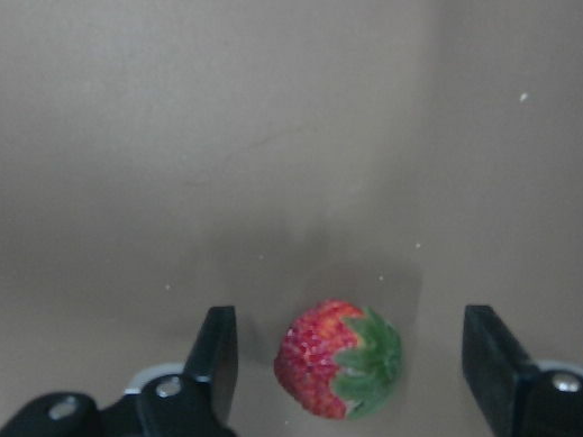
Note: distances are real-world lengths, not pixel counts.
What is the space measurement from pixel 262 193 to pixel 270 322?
41mm

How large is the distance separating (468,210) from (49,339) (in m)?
0.129

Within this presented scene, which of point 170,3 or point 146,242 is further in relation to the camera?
point 146,242

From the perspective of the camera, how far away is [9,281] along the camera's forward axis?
0.153 metres

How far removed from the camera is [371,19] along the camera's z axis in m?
0.129

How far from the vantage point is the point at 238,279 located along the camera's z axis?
6.07 inches

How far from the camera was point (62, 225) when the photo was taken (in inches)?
5.80

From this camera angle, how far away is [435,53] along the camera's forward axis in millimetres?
133

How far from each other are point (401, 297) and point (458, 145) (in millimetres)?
48

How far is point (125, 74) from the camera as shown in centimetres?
13.3

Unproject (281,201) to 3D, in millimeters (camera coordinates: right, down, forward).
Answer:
(-3, -5, 146)

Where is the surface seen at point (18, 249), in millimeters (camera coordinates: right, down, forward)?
(-76, 9, 150)

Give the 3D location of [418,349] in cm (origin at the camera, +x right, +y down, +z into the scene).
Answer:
(4.0, 4.1, 16.4)

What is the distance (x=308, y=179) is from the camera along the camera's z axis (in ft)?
0.472

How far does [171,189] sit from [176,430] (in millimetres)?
71

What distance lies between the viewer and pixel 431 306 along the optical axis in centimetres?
15.9

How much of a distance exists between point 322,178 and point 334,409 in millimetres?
62

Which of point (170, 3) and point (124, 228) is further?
point (124, 228)

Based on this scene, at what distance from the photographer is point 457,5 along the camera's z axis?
129mm

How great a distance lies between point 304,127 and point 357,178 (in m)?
0.020
